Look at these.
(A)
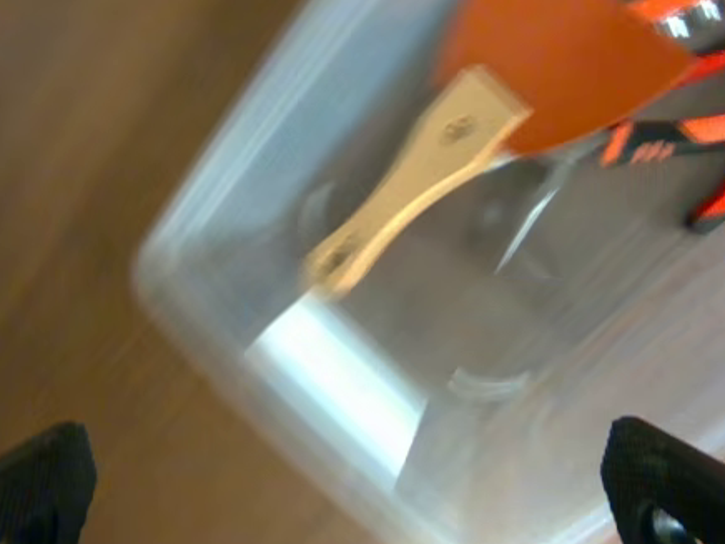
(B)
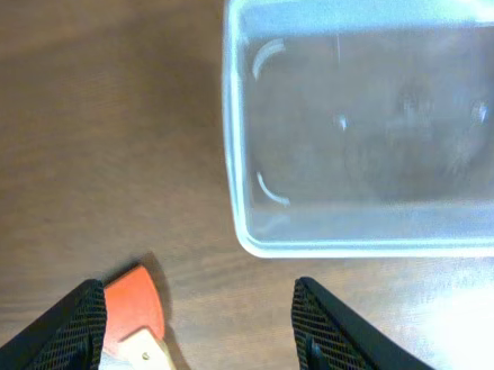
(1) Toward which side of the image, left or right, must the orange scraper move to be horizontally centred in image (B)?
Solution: Right.
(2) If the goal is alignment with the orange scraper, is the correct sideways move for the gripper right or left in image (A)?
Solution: Right.
